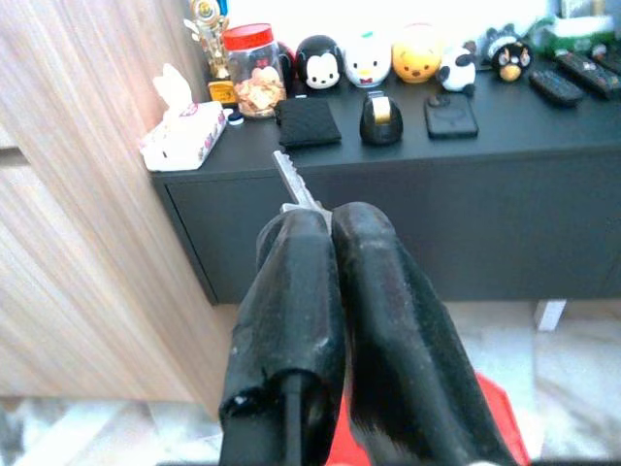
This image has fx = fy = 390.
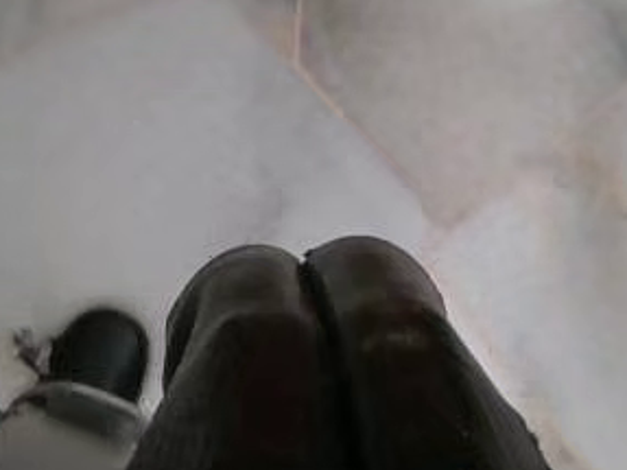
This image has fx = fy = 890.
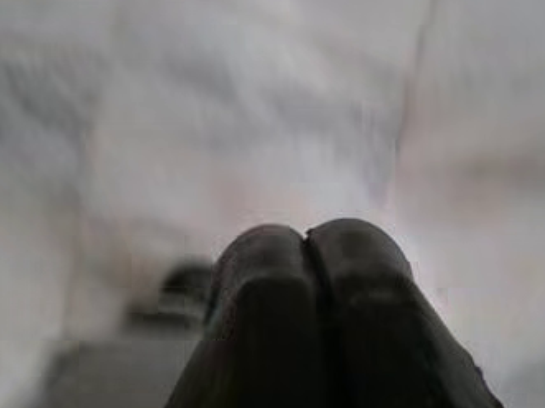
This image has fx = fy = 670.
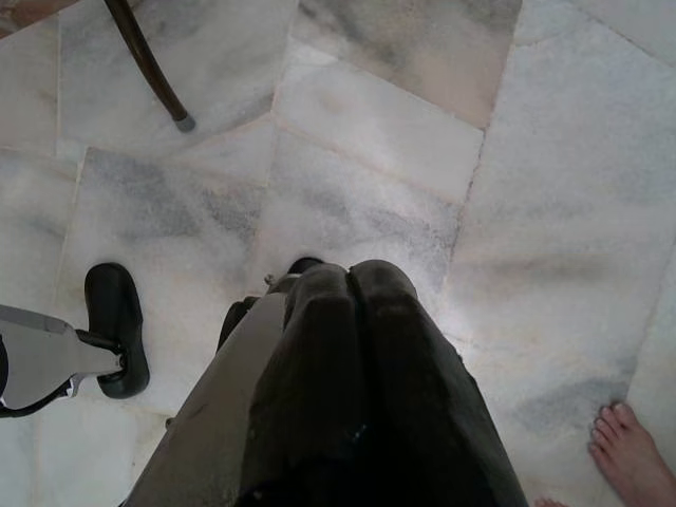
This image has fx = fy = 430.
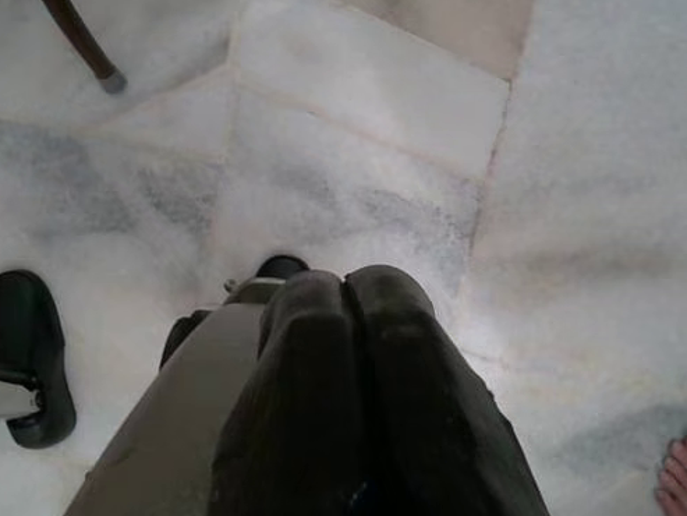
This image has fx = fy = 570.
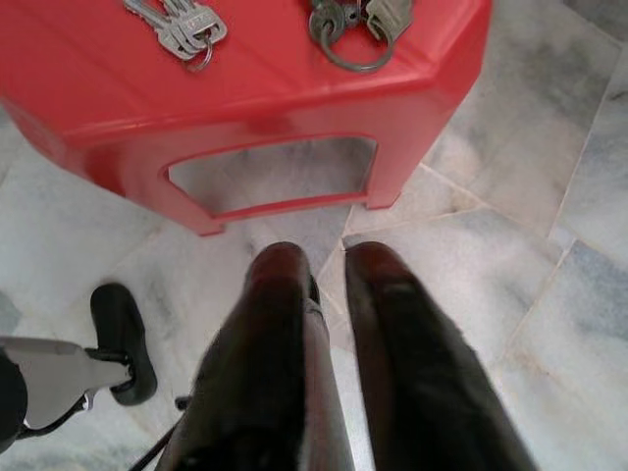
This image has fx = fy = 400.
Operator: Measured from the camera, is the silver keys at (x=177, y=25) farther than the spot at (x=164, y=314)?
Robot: no
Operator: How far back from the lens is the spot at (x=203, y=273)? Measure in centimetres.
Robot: 63.2 centimeters
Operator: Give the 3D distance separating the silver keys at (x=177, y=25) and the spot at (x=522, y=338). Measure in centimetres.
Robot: 65.5 centimeters
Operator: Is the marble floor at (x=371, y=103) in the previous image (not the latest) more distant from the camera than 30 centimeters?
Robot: yes
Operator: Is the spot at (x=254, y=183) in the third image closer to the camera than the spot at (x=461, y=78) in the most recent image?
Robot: no
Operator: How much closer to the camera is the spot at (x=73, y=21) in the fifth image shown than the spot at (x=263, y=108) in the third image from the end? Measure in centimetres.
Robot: 9.8 centimeters
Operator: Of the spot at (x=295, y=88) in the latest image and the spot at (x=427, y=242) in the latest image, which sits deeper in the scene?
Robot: the spot at (x=427, y=242) in the latest image
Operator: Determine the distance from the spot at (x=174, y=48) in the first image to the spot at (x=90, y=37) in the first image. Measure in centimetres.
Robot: 24.1 centimeters
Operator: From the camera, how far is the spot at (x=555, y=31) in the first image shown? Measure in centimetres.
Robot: 76.7 centimeters
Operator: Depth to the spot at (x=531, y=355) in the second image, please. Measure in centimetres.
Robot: 67.4 centimeters
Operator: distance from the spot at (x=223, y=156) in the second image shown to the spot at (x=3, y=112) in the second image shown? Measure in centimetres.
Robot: 15.8 centimeters
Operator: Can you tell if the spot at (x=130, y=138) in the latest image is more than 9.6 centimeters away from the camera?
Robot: yes
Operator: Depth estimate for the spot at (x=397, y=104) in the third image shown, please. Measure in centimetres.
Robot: 62.0 centimeters
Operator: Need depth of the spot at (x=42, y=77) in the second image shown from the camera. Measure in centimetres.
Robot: 60.9 centimeters
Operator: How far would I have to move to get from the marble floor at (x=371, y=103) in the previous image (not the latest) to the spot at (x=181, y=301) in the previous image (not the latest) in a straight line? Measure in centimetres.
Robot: 29.7 centimeters
